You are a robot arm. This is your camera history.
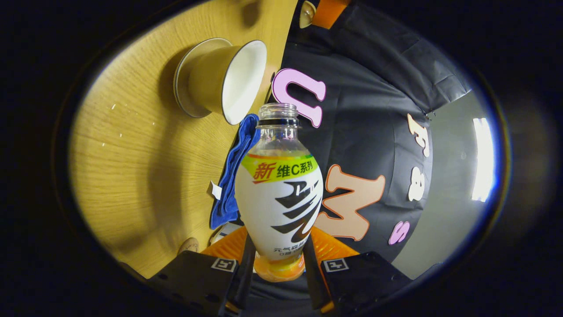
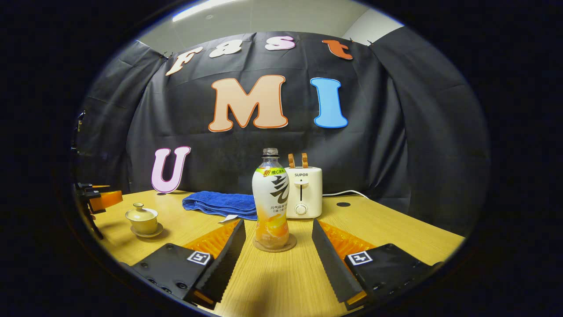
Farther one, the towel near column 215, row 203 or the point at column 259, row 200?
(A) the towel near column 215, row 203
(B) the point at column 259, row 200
(A) the towel near column 215, row 203

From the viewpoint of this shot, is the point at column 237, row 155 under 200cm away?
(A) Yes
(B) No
(A) Yes

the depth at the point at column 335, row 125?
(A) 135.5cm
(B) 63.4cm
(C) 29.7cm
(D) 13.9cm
(B) 63.4cm

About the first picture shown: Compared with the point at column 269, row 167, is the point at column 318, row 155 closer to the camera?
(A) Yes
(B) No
(B) No

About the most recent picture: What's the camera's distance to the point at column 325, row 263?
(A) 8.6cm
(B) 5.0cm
(A) 8.6cm

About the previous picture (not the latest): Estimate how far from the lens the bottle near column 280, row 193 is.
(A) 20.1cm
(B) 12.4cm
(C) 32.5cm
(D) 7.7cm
(D) 7.7cm

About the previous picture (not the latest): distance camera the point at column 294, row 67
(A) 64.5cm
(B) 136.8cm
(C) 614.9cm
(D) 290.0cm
(A) 64.5cm

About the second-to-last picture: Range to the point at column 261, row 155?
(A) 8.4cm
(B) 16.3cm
(A) 8.4cm

